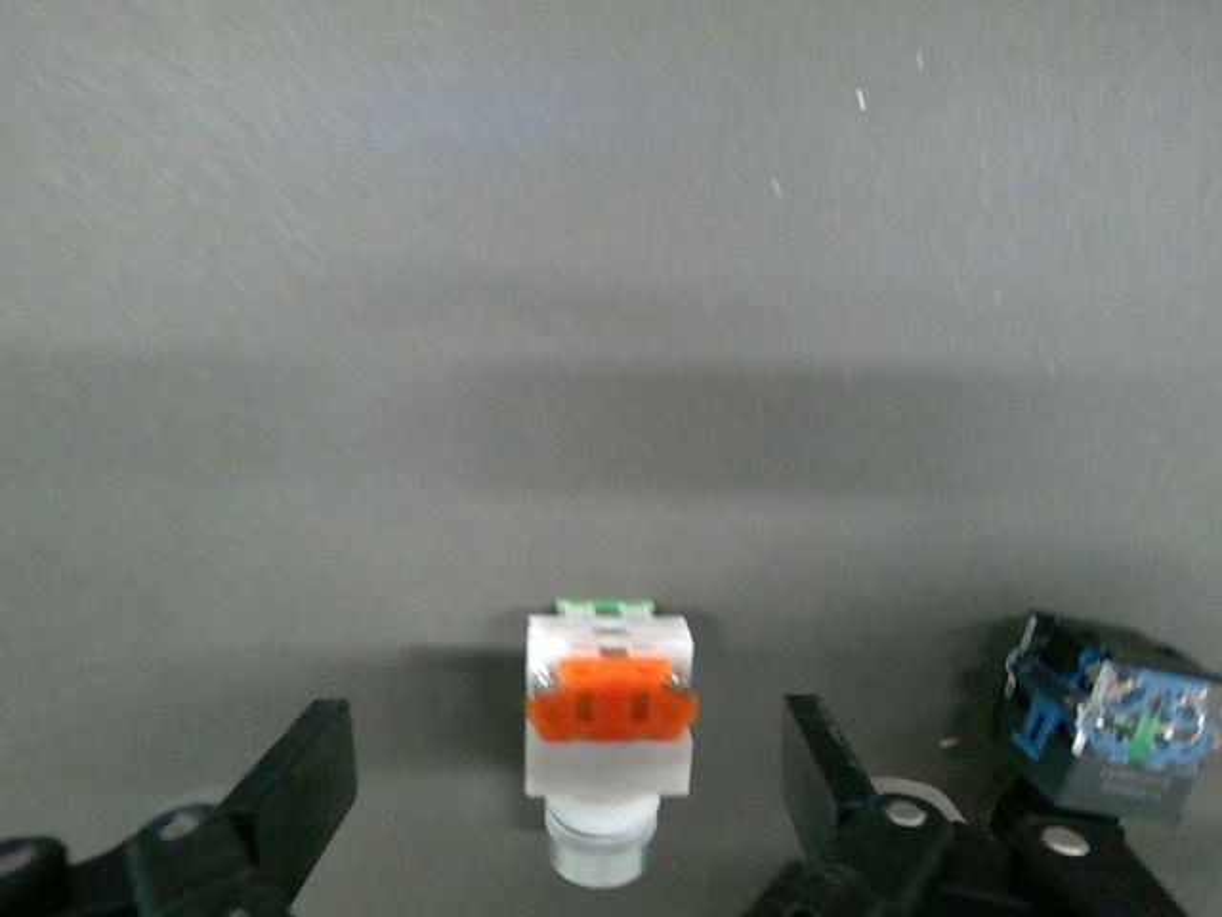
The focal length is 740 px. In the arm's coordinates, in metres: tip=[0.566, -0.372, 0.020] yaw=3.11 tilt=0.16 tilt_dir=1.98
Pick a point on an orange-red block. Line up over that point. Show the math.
Orange-red block: pixel (608, 736)
Going straight down, the gripper lands at: (570, 746)
Offset right in the image: about 0.008 m
Offset up in the image: about 0.006 m
Image right, in the arm's axes = (cos(yaw), sin(yaw)) = (cos(3.11), sin(3.11)) = (-1.000, 0.032)
Image up, in the arm's axes = (-sin(yaw), cos(yaw)) = (-0.032, -1.000)
Move = offset right * image right + offset up * image up = 0.008 * (-1.000, 0.032) + 0.006 * (-0.032, -1.000) = (-0.008, -0.006) m
New position = tip + move = (0.566, -0.372) + (-0.008, -0.006) = (0.558, -0.378) m
Length of the move = sqrt((-0.008)^2 + (-0.006)^2) = 0.010 m
Lined up before the move (within 0.02 m)? 0.010 < 0.02, so yes
